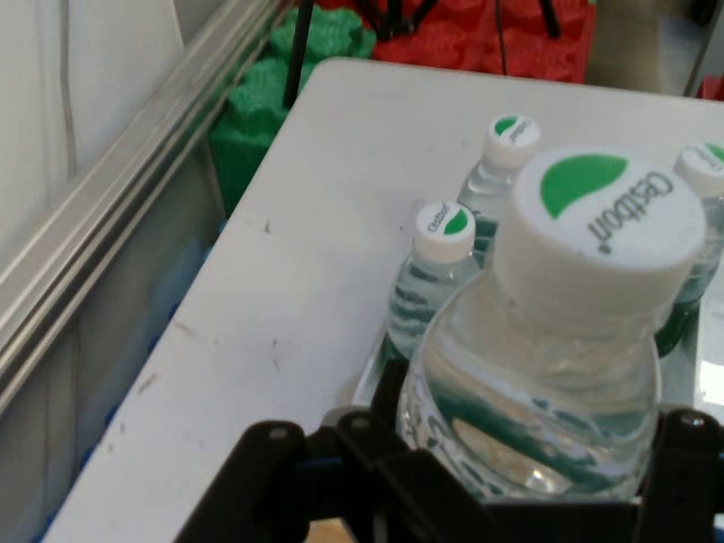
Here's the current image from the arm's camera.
distance from the surface at (352, 308) to the surface at (645, 75) is roughly 1569 mm
Subtracting the depth of the surface at (137, 100) from that of the surface at (645, 75) gives 1014 mm.
The surface at (154, 378) sits 530 mm from the camera.
Seen from the camera, the surface at (421, 41) lies at a depth of 942 mm.
Given the surface at (644, 105) and the surface at (54, 275), the farther one from the lens is the surface at (644, 105).
From the surface at (137, 100) to the surface at (421, 41) it is 386 mm.
Along the camera's viewing axis, the surface at (352, 308) is 568 mm out.
Taking depth into account, the surface at (154, 378) and the surface at (644, 105) are 569 mm apart.
